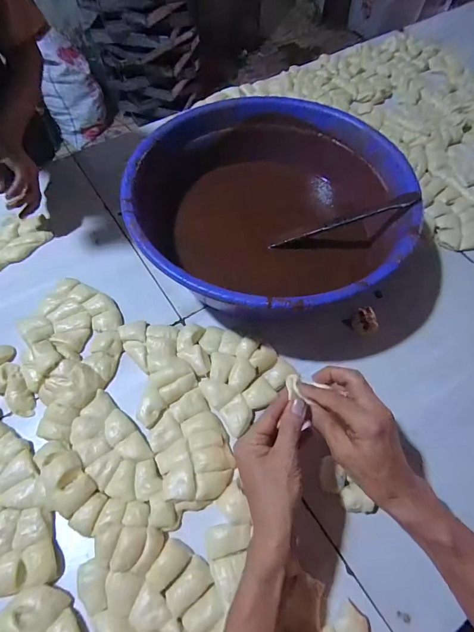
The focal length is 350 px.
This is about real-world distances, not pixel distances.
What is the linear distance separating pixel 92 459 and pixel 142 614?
17.1 centimetres

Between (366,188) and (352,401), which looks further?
(366,188)

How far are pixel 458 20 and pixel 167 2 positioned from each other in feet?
4.497

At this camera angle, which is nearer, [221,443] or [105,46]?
[221,443]

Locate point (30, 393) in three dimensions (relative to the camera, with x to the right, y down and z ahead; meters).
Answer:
(-0.292, 0.110, 0.493)

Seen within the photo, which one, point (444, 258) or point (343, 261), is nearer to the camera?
point (343, 261)

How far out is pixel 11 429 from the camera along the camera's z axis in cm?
46.9

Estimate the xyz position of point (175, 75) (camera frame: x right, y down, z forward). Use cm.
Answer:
(-36.5, -142.8, 207.0)

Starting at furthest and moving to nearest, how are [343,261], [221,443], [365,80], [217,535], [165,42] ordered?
[165,42] → [365,80] → [343,261] → [221,443] → [217,535]

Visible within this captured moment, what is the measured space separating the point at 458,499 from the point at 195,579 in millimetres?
413

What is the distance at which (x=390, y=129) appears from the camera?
785 mm

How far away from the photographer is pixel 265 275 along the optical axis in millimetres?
579

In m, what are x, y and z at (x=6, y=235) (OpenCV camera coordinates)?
(-0.416, -0.146, 0.631)

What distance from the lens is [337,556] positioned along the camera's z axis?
0.403 metres

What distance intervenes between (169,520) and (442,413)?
1.475ft

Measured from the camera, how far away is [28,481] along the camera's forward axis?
0.426 meters

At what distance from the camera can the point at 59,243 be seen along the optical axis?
0.641 metres

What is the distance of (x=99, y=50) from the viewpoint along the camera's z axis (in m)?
2.050

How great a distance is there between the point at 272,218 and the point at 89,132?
217.6cm

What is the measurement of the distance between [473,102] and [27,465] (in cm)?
115.2

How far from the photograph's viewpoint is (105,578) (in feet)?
1.233

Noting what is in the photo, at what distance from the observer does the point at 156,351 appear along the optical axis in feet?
1.705

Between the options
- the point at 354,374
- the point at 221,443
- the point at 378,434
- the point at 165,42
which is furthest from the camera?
the point at 165,42
